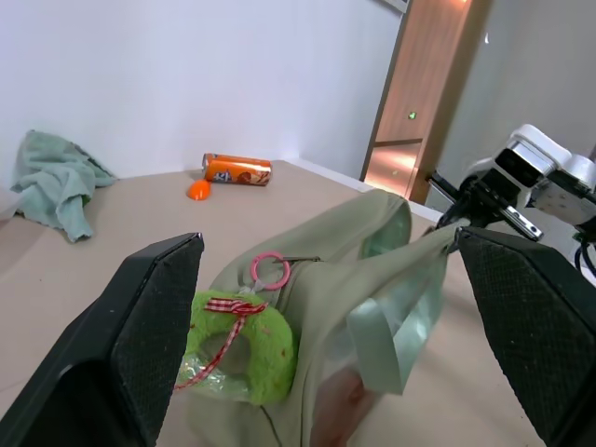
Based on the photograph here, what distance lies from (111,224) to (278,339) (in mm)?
436

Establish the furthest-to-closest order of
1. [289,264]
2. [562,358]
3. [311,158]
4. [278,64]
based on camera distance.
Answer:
1. [311,158]
2. [278,64]
3. [289,264]
4. [562,358]

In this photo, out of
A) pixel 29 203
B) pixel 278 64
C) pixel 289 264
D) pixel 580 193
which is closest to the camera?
pixel 289 264

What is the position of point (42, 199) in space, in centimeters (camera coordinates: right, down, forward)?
(-35.5, -3.1, 49.9)

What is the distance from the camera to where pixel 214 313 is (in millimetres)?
190

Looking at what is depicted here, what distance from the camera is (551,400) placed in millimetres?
66

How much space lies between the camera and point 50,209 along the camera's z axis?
495 mm

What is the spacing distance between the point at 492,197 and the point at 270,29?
0.678 m

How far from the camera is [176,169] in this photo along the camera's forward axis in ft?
2.566

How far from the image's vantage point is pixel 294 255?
0.246m

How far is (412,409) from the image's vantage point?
319mm

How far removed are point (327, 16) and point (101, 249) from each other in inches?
32.22

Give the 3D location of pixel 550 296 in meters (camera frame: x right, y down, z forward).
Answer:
(0.045, 0.014, 0.066)

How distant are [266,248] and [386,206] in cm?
10.9

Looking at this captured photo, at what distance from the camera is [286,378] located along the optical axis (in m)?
0.189

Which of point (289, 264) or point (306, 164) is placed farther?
point (306, 164)

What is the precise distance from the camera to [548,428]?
2.59 inches

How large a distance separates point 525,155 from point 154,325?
356 millimetres

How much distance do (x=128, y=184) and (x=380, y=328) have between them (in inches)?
23.71

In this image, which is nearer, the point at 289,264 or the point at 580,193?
the point at 289,264

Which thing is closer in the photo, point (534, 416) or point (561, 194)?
point (534, 416)

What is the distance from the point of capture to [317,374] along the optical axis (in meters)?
0.188

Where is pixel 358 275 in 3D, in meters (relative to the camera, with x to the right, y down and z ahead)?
(0.034, 0.031, 0.220)
